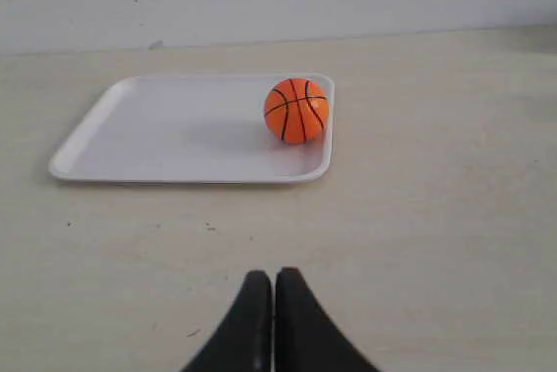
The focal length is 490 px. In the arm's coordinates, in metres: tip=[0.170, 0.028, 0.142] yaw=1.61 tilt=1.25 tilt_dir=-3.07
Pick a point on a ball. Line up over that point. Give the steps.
Ball: at (297, 111)
Going straight down, the gripper lands: below the image
Gap right in the image ~ 0.015 m
Gap up in the image ~ 0.292 m
Image right, in the arm's axes = (cos(yaw), sin(yaw)) = (cos(1.61), sin(1.61)) = (-0.039, 0.999)
Image up, in the arm's axes = (-sin(yaw), cos(yaw)) = (-0.999, -0.039)
Move = gap right * image right + gap up * image up = 0.015 * (-0.039, 0.999) + 0.292 * (-0.999, -0.039) = (-0.292, 0.004) m
New position = tip + move = (0.170, 0.028) + (-0.292, 0.004) = (-0.122, 0.032) m
Length of the move = sqrt((-0.292)**2 + 0.004**2) = 0.292 m
Already lined up (within 0.02 m)? 0.292 >= 0.02, so no
